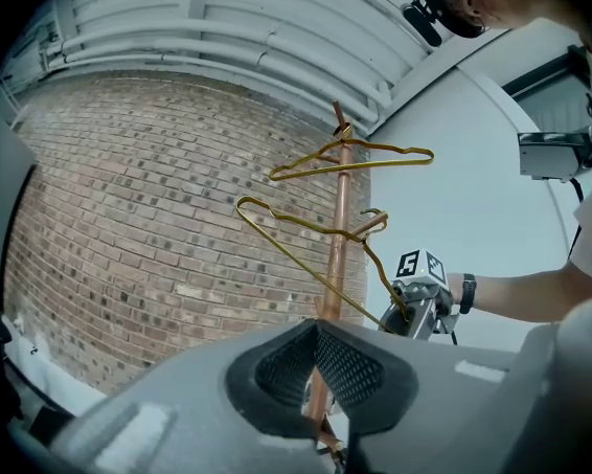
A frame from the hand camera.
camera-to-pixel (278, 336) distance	3.1 inches
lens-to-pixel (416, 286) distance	8.3 inches
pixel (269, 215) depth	31.8 inches
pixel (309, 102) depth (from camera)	41.2 inches
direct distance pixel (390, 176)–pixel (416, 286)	41.3 inches
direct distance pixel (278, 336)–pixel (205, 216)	29.8 inches
